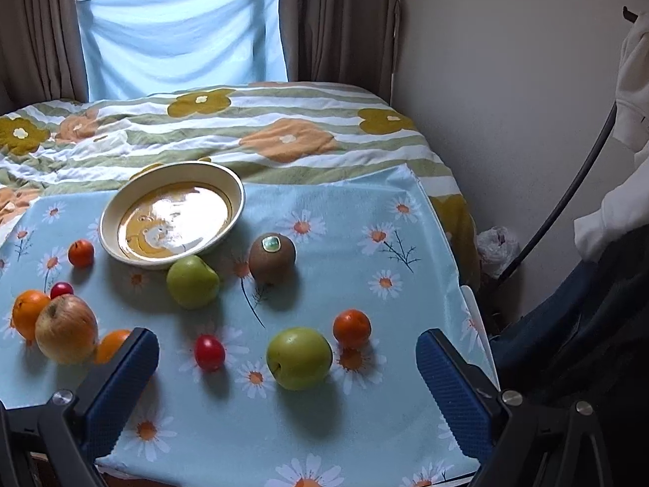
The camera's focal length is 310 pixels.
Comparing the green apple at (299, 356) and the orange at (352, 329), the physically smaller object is the orange.
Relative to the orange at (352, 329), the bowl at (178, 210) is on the left in the image.
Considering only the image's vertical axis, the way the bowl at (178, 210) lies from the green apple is up.
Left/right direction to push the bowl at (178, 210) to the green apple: right.
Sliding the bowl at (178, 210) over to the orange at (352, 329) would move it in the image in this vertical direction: down.
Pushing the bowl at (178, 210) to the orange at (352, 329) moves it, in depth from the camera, closer
